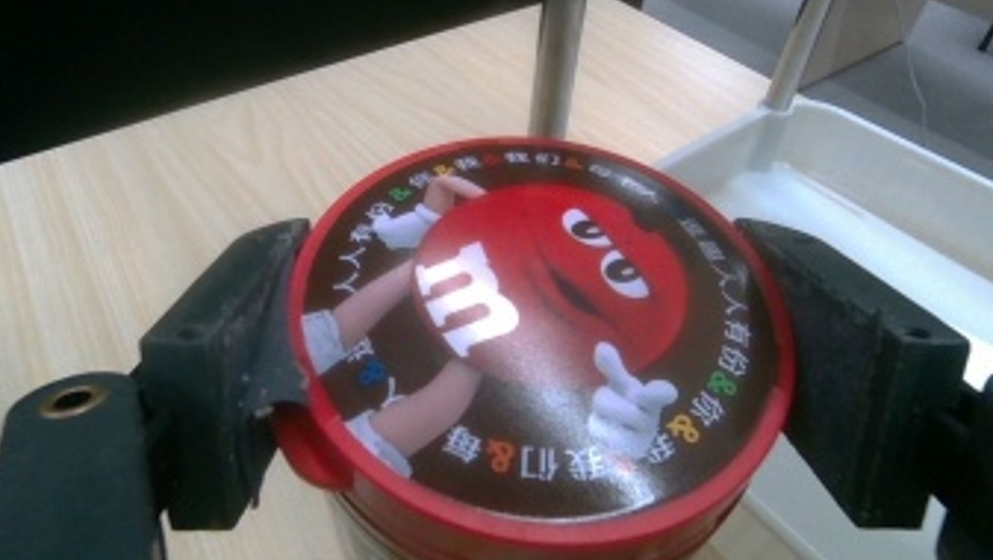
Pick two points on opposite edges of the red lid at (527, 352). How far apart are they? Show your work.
Physical size: about 6.0 cm
Edge pixels: (299, 352), (791, 352)
Size in pixels = 791 - 299 = 492 px
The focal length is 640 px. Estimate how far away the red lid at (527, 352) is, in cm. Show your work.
Distance from the camera = focal length * physical size / size in pixels = 640 * 6.0 / 492 = 7.8 cm
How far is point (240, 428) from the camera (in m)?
0.070
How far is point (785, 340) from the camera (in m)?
0.081
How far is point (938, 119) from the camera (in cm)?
160.7
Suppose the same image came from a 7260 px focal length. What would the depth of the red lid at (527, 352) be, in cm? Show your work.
Distance from the camera = focal length * physical size / size in pixels = 7260 * 6.0 / 492 = 88.5 cm
